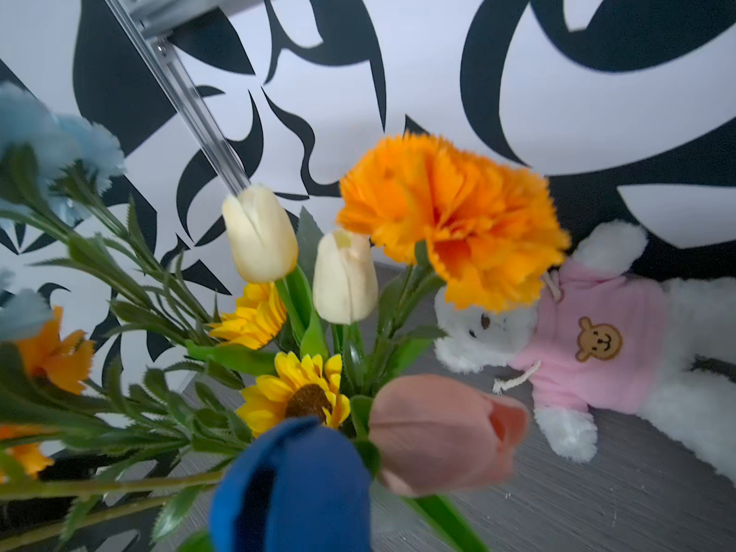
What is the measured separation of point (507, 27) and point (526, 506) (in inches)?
12.24

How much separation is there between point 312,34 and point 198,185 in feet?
1.024

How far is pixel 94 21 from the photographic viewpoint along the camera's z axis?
1.133 feet

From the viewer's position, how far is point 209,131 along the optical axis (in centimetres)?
48.8

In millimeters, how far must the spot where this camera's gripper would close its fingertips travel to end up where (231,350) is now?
96

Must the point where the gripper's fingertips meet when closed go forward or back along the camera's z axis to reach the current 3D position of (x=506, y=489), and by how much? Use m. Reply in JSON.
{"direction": "back", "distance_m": 0.020}

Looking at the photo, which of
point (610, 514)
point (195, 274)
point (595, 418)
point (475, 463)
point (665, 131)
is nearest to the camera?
point (475, 463)

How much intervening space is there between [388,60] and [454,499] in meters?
0.408

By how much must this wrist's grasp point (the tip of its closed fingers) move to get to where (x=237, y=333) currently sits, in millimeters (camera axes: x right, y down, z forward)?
(-64, -20, 77)

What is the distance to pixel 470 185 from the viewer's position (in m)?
0.089

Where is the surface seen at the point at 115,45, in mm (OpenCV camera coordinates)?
(-337, -288, 368)

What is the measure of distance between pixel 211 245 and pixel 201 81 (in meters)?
0.254

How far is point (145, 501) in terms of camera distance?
0.073m

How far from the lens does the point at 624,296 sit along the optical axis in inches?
12.69

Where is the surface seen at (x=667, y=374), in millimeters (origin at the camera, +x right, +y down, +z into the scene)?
(245, 77, 296)

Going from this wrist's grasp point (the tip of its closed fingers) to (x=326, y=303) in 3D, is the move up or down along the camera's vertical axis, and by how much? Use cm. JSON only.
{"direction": "up", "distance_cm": 4.0}

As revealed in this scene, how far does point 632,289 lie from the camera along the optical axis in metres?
0.324

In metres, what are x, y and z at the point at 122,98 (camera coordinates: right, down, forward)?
(-0.344, -0.232, 0.386)

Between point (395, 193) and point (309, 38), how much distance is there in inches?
12.81

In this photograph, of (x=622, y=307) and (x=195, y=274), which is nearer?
(x=622, y=307)

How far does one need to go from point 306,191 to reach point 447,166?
1.532 feet

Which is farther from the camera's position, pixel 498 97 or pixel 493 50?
pixel 498 97

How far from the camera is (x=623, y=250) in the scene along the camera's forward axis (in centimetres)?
32.9

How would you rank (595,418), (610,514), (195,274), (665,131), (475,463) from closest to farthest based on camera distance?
(475,463), (665,131), (610,514), (595,418), (195,274)

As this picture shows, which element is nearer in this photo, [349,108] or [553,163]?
[553,163]

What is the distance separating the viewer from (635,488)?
31.7cm

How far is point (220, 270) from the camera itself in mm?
578
